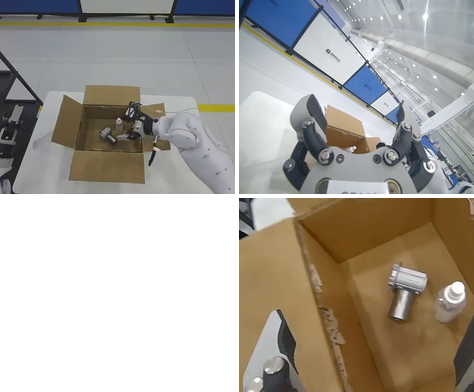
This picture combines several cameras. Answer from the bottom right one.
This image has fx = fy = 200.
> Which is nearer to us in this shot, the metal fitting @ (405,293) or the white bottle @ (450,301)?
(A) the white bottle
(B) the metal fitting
(A) the white bottle
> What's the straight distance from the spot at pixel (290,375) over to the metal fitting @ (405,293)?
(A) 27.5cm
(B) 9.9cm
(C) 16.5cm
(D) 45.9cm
(A) 27.5cm
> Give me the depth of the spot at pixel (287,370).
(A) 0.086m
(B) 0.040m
(A) 0.086m
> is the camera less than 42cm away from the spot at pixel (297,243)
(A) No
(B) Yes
(B) Yes
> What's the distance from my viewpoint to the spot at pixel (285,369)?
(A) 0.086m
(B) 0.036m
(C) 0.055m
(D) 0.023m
(A) 0.086m
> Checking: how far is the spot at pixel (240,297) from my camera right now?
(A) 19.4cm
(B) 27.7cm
(B) 27.7cm
